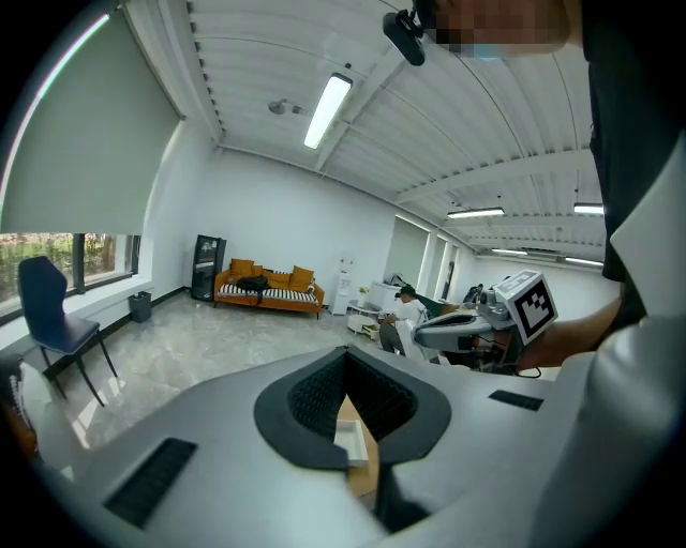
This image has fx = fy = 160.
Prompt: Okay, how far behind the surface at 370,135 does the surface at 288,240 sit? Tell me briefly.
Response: 1.20 metres farther.

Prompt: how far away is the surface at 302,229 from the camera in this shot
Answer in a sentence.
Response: It's about 3.18 metres away.

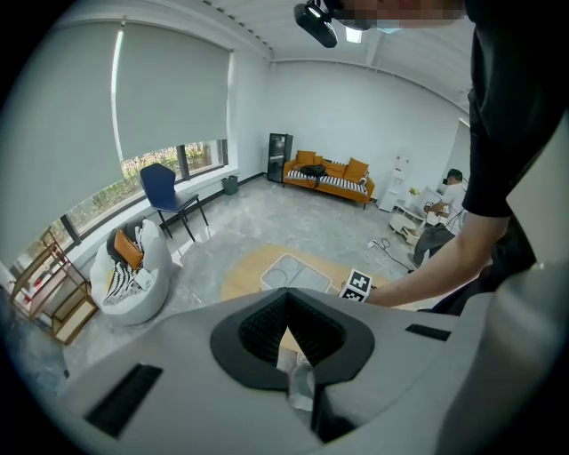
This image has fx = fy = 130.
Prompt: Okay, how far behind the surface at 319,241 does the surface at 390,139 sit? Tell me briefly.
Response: 0.45 metres farther.

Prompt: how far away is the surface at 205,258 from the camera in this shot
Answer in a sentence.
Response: It's about 1.25 metres away.

